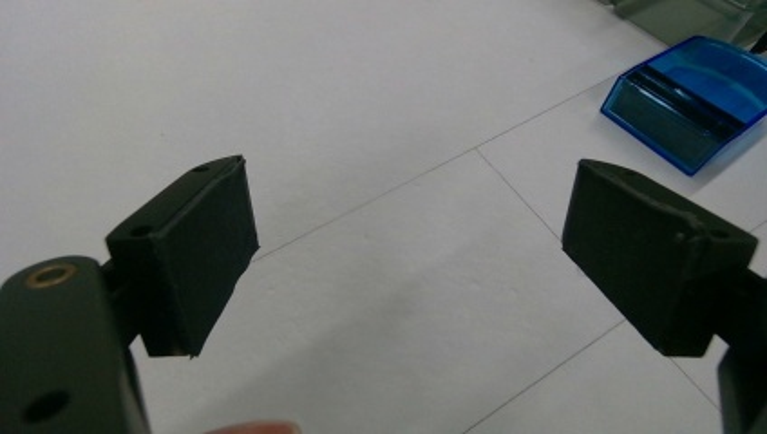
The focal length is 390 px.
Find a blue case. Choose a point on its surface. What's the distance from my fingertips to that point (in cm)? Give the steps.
Where the fingertips would meet: at (401, 200), depth ≈ 10.8 cm
Blue case: at (688, 100), depth ≈ 16.4 cm
Ahead = object depth − fingertip depth = 16.4 − 10.8 = 5.6 cm
Right of the fingertips ≈ 12.4 cm
Down from the fingertips ≈ -4.5 cm
Total distance = √(ahead² + right² + down²) = √(5.6² + 12.4² + (-4.5)²) = 14.3 cm
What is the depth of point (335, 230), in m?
0.166
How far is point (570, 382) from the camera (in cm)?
13.2
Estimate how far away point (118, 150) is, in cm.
19.6
